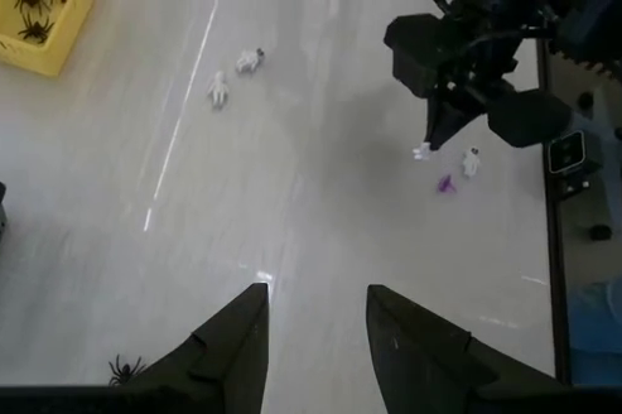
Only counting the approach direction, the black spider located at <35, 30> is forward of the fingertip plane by 0.325 m.
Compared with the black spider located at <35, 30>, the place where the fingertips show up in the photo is lower.
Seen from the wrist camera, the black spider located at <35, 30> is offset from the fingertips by 0.244 m to the left.
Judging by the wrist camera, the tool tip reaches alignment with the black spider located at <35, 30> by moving up.
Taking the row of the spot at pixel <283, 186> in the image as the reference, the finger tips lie below it.
